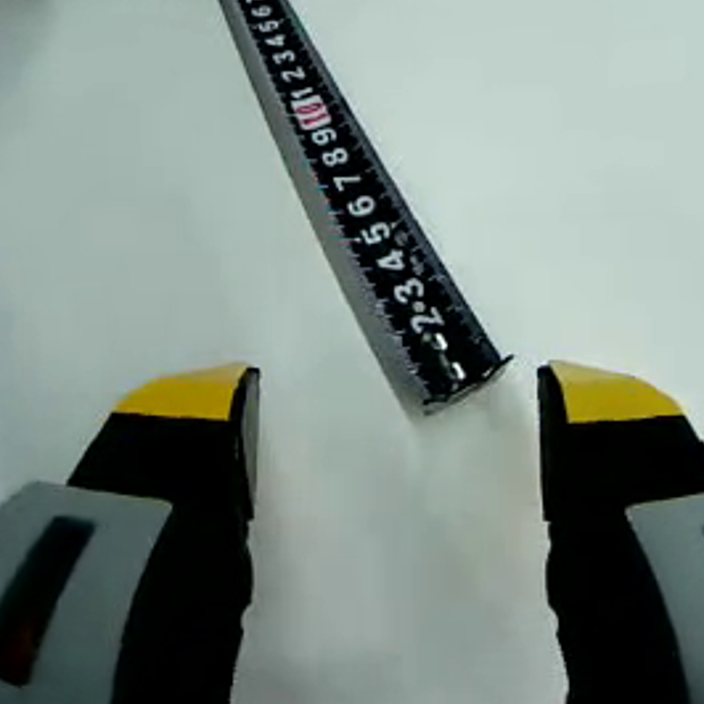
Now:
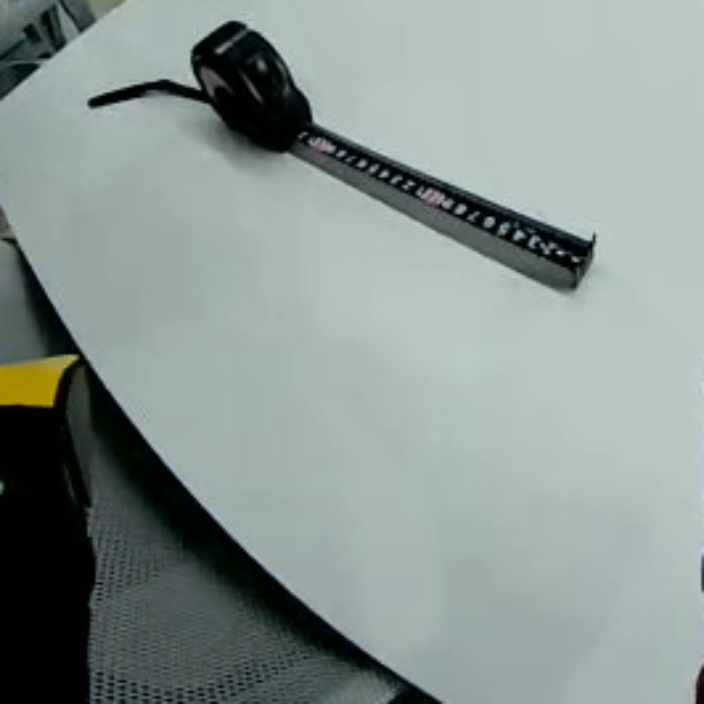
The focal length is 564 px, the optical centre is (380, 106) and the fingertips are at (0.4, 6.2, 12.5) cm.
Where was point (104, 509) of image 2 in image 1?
out of view
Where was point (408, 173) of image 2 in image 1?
[309, 58]
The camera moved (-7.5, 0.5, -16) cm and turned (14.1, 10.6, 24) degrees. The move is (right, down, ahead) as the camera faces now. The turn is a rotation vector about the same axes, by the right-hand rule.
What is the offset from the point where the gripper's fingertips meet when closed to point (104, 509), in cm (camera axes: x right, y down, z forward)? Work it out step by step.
In image 1: out of view, so can't triangulate
Estimated depth ~ 21.7 cm
Right of the camera ~ -14.8 cm
Down from the camera ~ 21.6 cm
Offset = (right, down, depth) - fingertips = (-14.8, 21.6, 21.7) - (0.4, 6.2, 12.5) = (-15.2, 15.4, 9.2) cm
If I closed now, would that point be between the fingertips? no
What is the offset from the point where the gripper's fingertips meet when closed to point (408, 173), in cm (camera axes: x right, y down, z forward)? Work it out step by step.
In image 1: (309, 58)
Lens distortion: small
Without the rotation = (309, 58) rotated by (-14.1, -10.6, -24) degrees = (215, 253)
Shift in x = 215 - 408 = -193 px
Pixels from centre = 215 - 380 = -165 px
Depth = (focal length * move right - pixels from centre * move ahead) / shift = (564 * (-7.5) - (-165) * (-16)) / (-193) = (-4230 - 2640) / (-193) = -6870 / (-193) = 35.6 cm
Right of the camera = (x - centre x) * depth / focal length = (408 - 380) * 35.6 / 564 = 1.8 cm
Down from the camera = (y - centre y) * depth / focal length = (173 - 106) * 35.6 / 564 = 4.2 cm
Offset = (right, down, depth) - fingertips = (1.8, 4.2, 35.6) - (0.4, 6.2, 12.5) = (1.4, -2.0, 23.1) cm
If I closed now, would that point be between the fingertips? no
